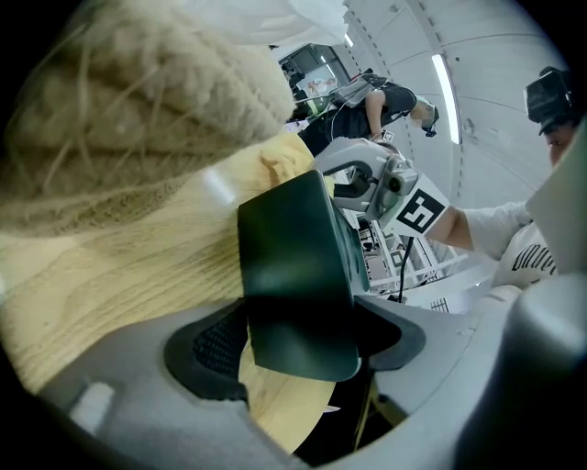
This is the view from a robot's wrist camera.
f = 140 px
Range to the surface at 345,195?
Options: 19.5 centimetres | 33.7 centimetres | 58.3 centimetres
19.5 centimetres
